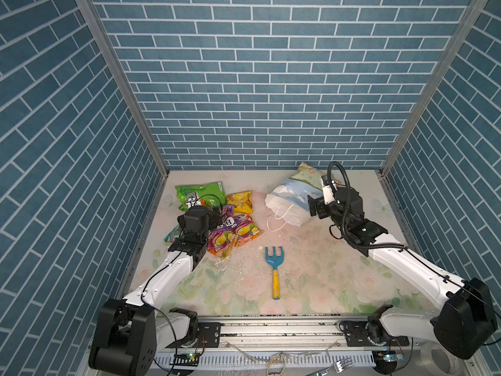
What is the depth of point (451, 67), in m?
0.844
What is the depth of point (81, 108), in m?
0.719
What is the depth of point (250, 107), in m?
1.005
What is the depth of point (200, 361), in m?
0.713
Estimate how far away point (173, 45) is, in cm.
82.5
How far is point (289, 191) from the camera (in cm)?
99.8
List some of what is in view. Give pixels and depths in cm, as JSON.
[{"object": "metal fork", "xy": [342, 365], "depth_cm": 68.9}, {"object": "blue yellow toy rake", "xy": [275, 261], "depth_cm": 89.8}, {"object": "beige cord loop", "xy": [279, 374], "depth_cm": 66.8}, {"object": "white slotted cable duct", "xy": [236, 359], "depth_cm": 71.4}]
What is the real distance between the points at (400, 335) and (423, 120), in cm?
85.1
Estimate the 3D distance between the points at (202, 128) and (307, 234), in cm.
68.5
